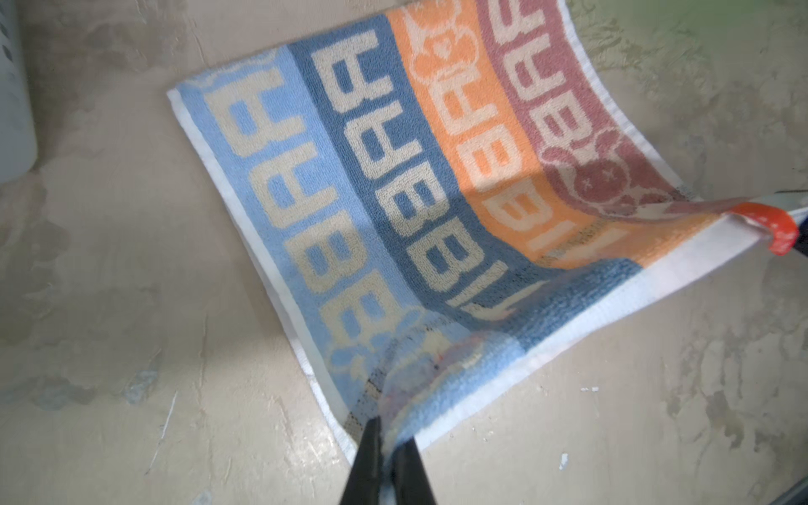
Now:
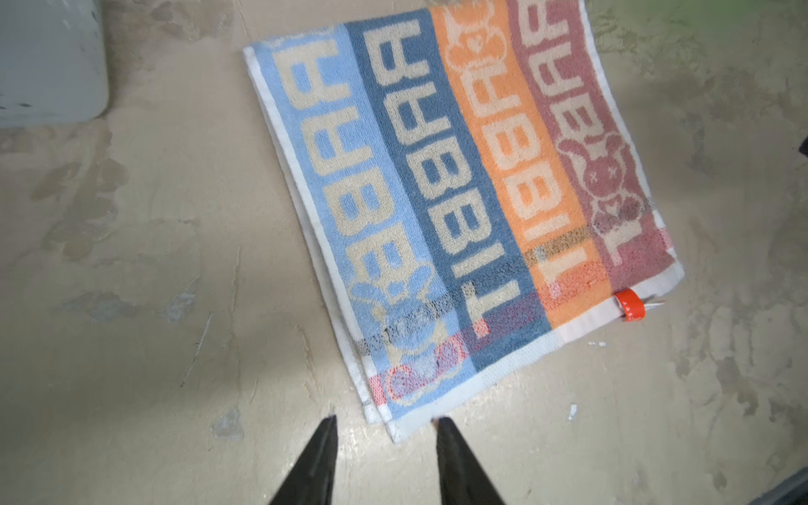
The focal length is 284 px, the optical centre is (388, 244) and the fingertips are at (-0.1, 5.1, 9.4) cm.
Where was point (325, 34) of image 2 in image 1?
[265, 62]
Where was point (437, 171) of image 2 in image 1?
[411, 204]
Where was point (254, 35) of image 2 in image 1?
[211, 61]
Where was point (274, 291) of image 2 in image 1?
[246, 362]
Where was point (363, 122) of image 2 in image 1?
[323, 159]
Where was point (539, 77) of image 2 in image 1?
[516, 79]
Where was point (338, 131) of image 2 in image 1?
[295, 174]
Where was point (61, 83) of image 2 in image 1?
out of view
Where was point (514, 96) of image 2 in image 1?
[490, 105]
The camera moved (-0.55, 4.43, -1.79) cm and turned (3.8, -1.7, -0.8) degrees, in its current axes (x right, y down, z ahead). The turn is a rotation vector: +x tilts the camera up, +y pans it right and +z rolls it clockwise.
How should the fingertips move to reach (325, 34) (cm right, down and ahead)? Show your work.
Same point in image 1: (265, 62)
Lens distortion: small
Without the rotation = (265, 62) rotated by (-3.8, 1.7, 0.8) degrees = (282, 88)
Parallax in y = 88 - 34 = 54 px
Pixels from centre = 88 - 244 = -156 px
Depth = (focal length * move down - pixels from centre * move ahead) / parallax = (284 * 4.43 - (-156) * (-1.79)) / 54 = (1258.12 - 279.24) / 54 = 978.88 / 54 = 18.1 cm
Right of the camera ≈ -4.0 cm
Down from the camera ≈ -12.5 cm
Offset = (right, down, depth) - fingertips = (-4.0, -12.5, 18.1) - (-0.1, 5.1, 9.4) = (-3.9, -17.6, 8.7) cm
Would the fingertips close on that exact spot? no
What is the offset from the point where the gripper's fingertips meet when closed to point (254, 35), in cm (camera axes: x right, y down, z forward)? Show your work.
Same point in image 1: (211, 61)
Lens distortion: small
Without the rotation = (211, 61) rotated by (-3.8, 1.7, 0.8) degrees = (231, 87)
Parallax in y = 87 - 35 = 52 px
Pixels from centre = 87 - 244 = -157 px
Depth = (focal length * move down - pixels from centre * move ahead) / parallax = (284 * 4.43 - (-157) * (-1.79)) / 52 = (1258.12 - 281.03) / 52 = 977.09 / 52 = 18.8 cm
Right of the camera ≈ -8.9 cm
Down from the camera ≈ -13.0 cm
Offset = (right, down, depth) - fingertips = (-8.9, -13.0, 18.8) - (-0.1, 5.1, 9.4) = (-8.8, -18.1, 9.4) cm
Would the fingertips close on that exact spot? no
